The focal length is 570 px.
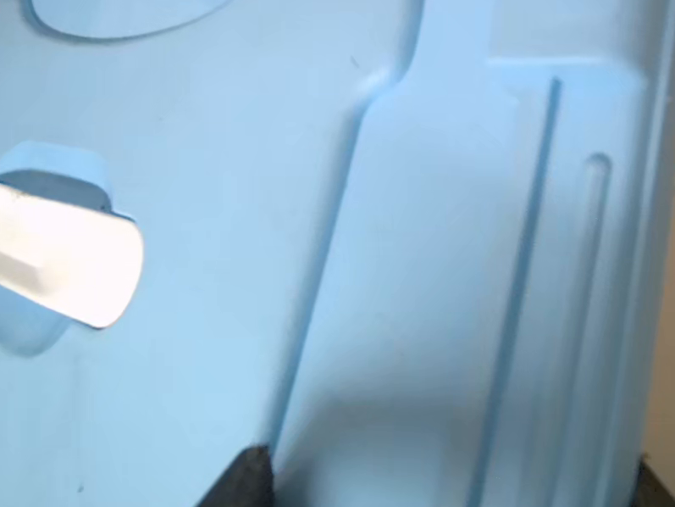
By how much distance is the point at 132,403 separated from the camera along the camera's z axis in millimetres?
135

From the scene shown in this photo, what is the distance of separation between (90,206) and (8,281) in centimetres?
3.5

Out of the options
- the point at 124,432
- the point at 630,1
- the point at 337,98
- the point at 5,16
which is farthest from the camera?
the point at 5,16

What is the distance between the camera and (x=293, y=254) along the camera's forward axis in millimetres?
112

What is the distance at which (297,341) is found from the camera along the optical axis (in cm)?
10.8

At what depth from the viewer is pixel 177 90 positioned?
15.0 centimetres

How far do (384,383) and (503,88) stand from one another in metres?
0.047

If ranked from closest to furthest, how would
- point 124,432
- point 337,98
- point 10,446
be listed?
point 337,98 → point 124,432 → point 10,446

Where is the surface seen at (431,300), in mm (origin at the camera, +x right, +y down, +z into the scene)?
(15, 6, 89)

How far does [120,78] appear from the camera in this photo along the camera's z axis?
0.560 ft

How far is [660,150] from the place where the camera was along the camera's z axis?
0.239 feet

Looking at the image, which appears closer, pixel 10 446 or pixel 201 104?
pixel 201 104

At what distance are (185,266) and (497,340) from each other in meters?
0.076

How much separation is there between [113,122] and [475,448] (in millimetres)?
132

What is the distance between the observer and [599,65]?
0.075 m

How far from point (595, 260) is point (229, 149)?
85 mm

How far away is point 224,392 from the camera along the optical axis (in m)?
0.118

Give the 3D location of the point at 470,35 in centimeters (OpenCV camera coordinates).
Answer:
(2.3, -3.5, 9.3)

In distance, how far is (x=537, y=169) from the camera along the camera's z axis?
80mm

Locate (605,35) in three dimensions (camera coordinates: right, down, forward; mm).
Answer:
(38, -29, 74)

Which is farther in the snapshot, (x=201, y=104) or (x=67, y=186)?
(x=67, y=186)

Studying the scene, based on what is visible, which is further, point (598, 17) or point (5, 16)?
point (5, 16)

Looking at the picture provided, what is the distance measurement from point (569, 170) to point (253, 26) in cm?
8.7
